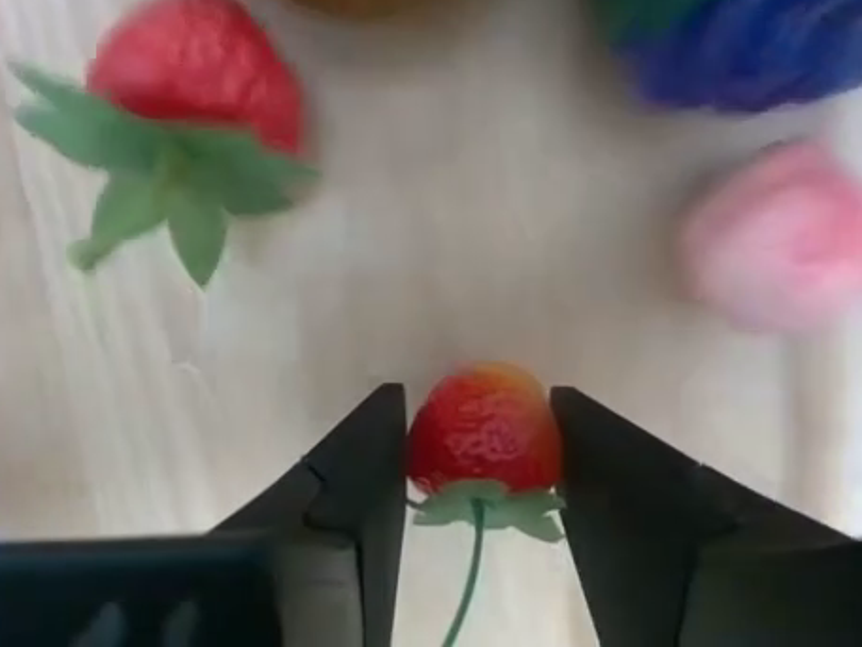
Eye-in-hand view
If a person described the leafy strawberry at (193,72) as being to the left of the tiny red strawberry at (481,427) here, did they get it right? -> yes
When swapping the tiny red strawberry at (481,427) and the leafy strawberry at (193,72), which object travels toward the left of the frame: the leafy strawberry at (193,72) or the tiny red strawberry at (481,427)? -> the tiny red strawberry
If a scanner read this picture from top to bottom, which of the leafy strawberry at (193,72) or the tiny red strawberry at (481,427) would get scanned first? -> the leafy strawberry
